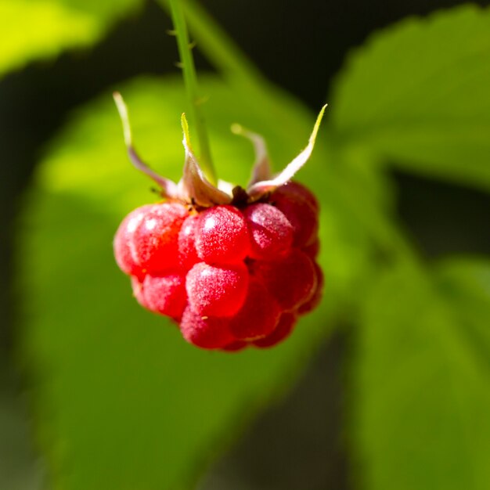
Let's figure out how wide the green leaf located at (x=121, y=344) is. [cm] 4.5 centimeters
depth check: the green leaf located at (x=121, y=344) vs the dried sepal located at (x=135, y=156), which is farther The green leaf
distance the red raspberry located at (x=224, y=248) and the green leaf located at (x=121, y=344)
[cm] 5.2 centimeters
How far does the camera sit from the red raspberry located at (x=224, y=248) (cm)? 8.4 centimeters
